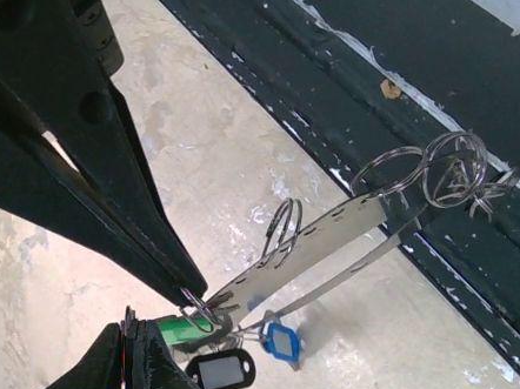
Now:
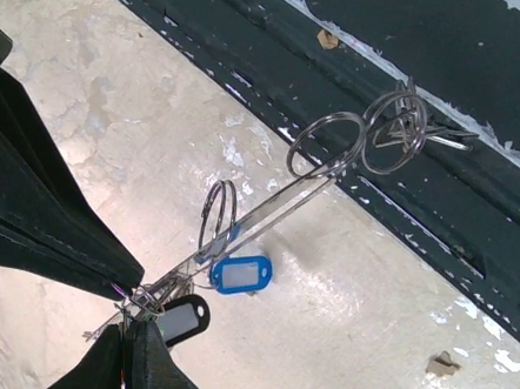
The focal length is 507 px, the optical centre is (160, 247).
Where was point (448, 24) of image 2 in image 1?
[513, 87]
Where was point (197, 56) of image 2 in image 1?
[258, 92]
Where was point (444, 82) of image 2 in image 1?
[503, 142]
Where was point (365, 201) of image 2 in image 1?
[409, 250]
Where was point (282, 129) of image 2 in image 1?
[334, 171]
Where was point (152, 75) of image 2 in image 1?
[212, 105]
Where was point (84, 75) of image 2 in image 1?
[145, 98]
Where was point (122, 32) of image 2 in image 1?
[189, 62]
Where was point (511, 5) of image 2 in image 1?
out of view
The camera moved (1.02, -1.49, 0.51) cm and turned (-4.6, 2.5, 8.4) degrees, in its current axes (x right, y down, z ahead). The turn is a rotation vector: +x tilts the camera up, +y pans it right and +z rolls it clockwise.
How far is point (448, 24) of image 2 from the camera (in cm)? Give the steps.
In image 1: (513, 87)
Lens distortion: too large to triangulate
Depth ≈ 23.4 cm
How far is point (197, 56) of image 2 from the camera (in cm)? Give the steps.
In image 1: (258, 92)
Lens distortion: small
Without the rotation = (258, 92) rotated by (4.6, -2.5, -8.4) degrees = (211, 36)
Disparity in y = 36 - 56 = -20 px
Pixels from centre = 36 - 247 = -211 px
Depth = (focal length * move down - pixels from centre * move ahead) / disparity = (507 * (-1.49) - (-211) * 0.51) / (-20) = (-755.43 - (-107.61)) / (-20) = -647.82 / (-20) = 32.4 cm
